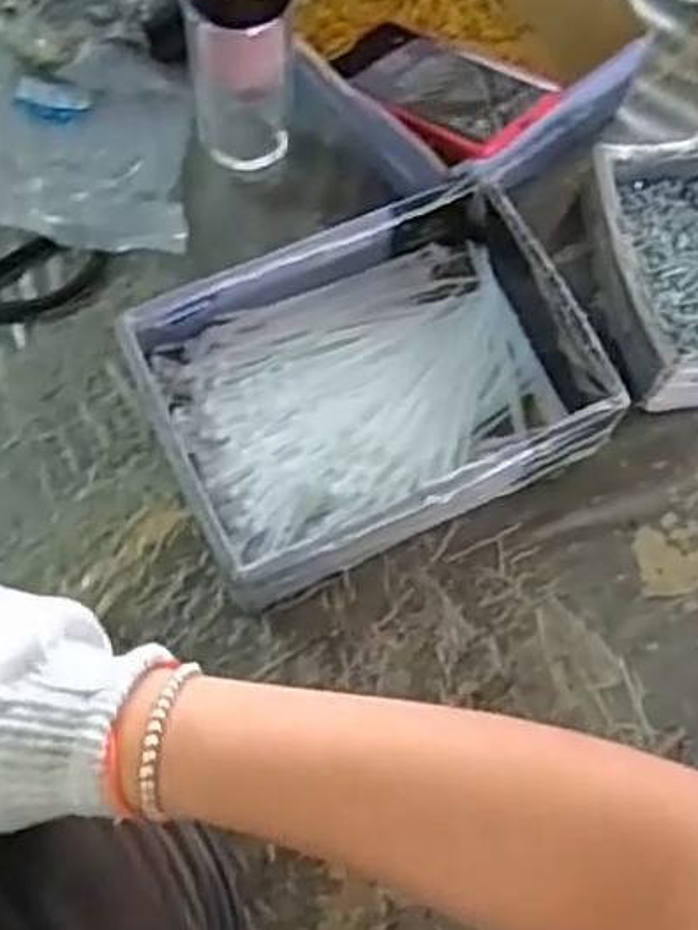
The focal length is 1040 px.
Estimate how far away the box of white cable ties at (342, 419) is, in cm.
63.2
